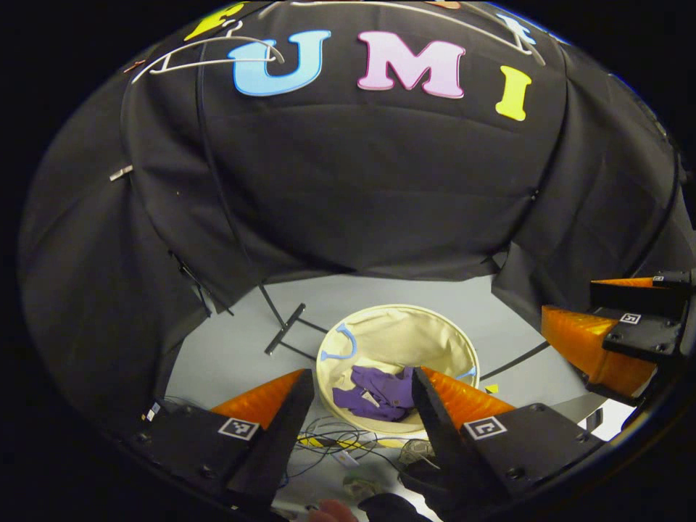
Going straight from the pale grey floor seen at (225, 362) to point (289, 156) covers 97.3 centimetres.
Going straight from point (511, 386) to point (449, 247) covers 89.9 centimetres.
Going straight from point (438, 125) to point (245, 167) covers 66.4 centimetres.
Going straight from point (286, 284) to point (344, 96) covers 96.5 centimetres.
For point (289, 156) versus the pale grey floor seen at (225, 362), closer to the camera is point (289, 156).
